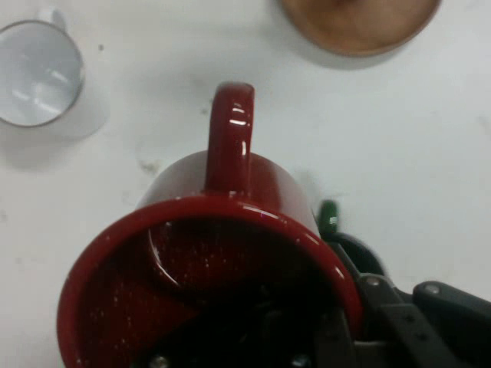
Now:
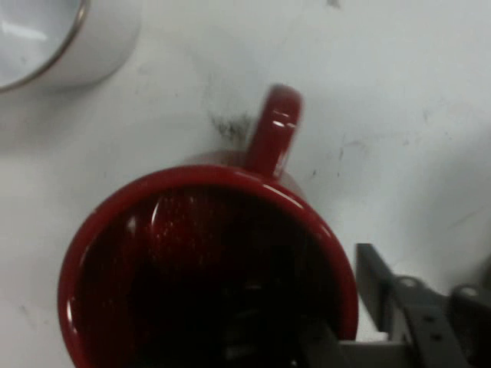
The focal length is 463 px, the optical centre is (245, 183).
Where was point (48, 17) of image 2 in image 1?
[65, 101]
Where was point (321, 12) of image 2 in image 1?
[200, 112]
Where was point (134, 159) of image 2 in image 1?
[96, 177]
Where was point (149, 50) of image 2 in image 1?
[113, 122]
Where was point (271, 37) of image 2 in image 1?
[175, 121]
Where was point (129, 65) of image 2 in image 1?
[101, 128]
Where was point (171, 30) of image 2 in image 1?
[125, 113]
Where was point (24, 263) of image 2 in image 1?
[24, 230]
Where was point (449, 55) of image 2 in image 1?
[260, 139]
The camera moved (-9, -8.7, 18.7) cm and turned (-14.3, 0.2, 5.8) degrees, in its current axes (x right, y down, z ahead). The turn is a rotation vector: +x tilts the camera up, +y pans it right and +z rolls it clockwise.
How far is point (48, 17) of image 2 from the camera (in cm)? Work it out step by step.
Match in image 1: (65, 101)
Lens distortion: small
Without the rotation = (65, 101) rotated by (14.3, -0.2, -5.8) degrees = (35, -5)
Disparity in y = -5 - 17 = -22 px
Pixels from centre = -5 - 183 = -188 px
Depth = (focal length × move down - pixels from centre × move ahead) / disparity = (463 × (-8.7) - (-188) × 18.7) / (-22) = (-4028.1 - (-3515.6)) / (-22) = -512.5 / (-22) = 23.3 cm
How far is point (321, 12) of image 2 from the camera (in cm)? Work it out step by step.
Match in image 1: (200, 112)
Lens distortion: small
Without the rotation = (200, 112) rotated by (14.3, -0.2, -5.8) degrees = (181, -8)
Disparity in x = 181 - 321 = -140 px
Pixels from centre = 181 - 245 = -64 px
Depth = (focal length × move right - pixels from centre × move ahead) / disparity = (463 × (-9) - (-64) × 18.7) / (-140) = (-4167 - (-1196.8)) / (-140) = -2970.2 / (-140) = 21.2 cm
